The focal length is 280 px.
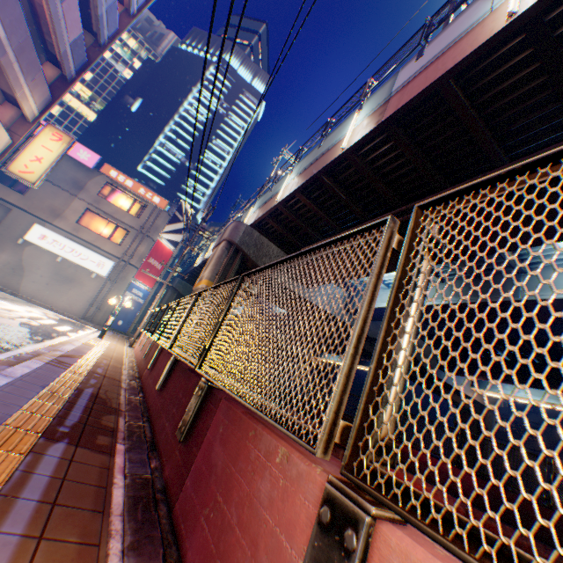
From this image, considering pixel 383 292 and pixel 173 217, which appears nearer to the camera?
pixel 383 292

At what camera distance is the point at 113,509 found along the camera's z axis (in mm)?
2127

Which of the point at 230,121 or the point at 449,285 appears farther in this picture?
the point at 230,121

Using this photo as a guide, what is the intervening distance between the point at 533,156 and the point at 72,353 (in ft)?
42.7

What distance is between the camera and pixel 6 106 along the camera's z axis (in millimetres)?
14258

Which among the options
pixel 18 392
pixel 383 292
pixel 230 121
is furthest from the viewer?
pixel 230 121

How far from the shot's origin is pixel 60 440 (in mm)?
2791

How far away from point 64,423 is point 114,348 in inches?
402

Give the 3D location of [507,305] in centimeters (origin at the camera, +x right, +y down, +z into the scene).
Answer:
(960, 103, 1198)

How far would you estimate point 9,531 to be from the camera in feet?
5.20

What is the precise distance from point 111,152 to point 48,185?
3386 cm

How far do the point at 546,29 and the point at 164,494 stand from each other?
975 cm

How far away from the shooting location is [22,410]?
304 cm

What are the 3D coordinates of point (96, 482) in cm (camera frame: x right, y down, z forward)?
(-156, 169, 237)

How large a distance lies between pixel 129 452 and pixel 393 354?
3364mm

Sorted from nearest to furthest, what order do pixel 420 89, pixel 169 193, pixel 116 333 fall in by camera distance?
1. pixel 420 89
2. pixel 116 333
3. pixel 169 193

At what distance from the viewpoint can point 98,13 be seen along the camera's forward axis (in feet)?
47.9

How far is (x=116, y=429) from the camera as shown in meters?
3.64

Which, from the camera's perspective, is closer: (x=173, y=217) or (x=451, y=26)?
(x=451, y=26)

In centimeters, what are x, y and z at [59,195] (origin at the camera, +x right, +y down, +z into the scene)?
(-1826, -705, 2314)

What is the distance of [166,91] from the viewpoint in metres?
56.8

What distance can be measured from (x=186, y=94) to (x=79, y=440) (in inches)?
2807

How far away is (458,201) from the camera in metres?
1.20
